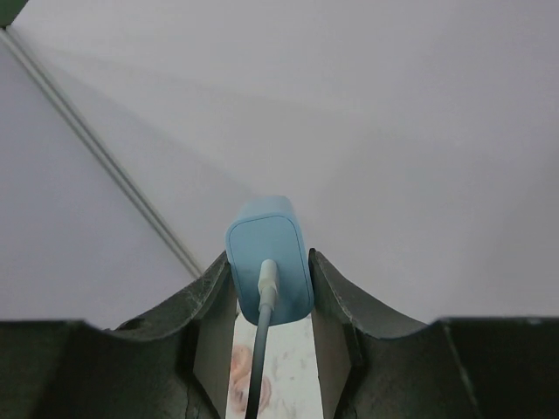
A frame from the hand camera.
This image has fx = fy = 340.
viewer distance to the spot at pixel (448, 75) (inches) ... 17
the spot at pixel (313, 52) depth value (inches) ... 19
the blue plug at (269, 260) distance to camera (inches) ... 5
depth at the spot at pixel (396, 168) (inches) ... 21
